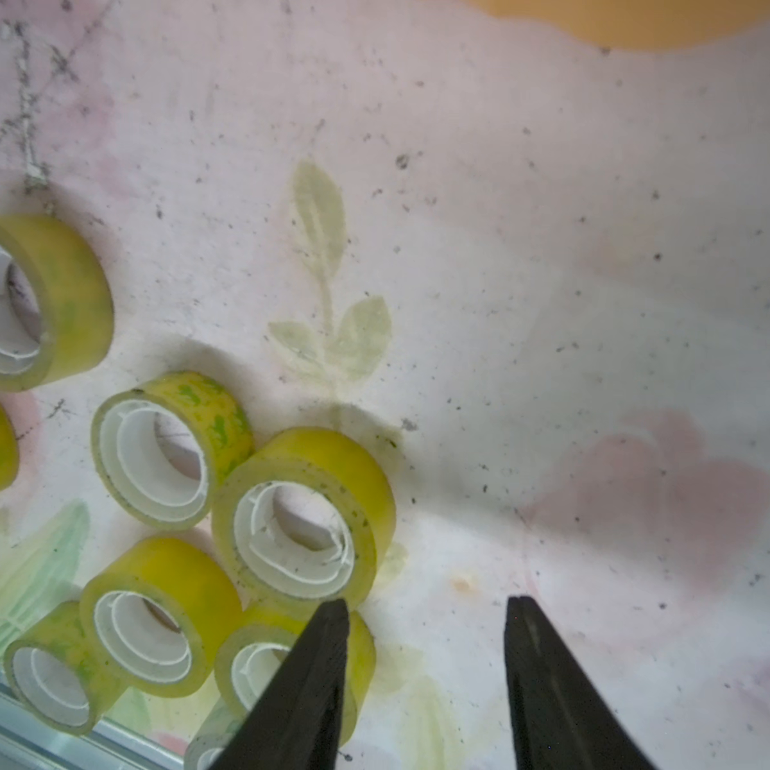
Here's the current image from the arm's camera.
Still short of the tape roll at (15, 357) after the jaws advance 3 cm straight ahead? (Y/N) Y.
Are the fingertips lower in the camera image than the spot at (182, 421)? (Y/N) Y.
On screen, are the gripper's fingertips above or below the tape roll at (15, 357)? Below.
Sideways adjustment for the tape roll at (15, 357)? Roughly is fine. 0.12 m left.
